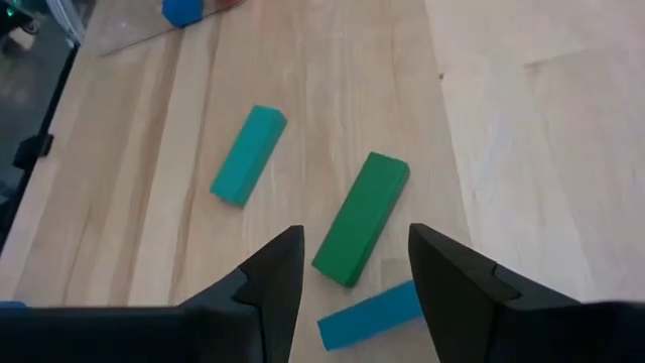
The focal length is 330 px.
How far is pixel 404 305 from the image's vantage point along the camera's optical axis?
0.14 meters

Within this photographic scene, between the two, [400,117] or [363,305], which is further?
[400,117]

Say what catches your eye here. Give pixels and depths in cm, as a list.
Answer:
- green bar (362, 216): 17.8 cm

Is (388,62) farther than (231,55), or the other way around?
(231,55)

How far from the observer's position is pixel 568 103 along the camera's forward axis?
0.571 feet

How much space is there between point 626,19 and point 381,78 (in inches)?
5.37

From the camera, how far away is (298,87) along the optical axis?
0.25 metres

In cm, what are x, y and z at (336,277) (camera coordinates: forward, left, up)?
(17.2, -0.7, -4.9)

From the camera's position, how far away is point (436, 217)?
0.582ft

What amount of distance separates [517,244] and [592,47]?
121mm

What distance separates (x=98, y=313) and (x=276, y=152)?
203 millimetres

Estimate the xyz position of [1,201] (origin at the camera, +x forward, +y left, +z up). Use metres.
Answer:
(0.350, 0.348, -0.019)

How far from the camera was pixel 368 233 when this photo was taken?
174mm

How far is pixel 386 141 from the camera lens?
0.21 meters

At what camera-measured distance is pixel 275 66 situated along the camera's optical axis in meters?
0.27

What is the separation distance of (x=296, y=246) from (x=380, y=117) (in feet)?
0.47

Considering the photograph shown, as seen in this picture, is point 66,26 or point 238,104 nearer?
point 238,104

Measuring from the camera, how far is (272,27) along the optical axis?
292 mm
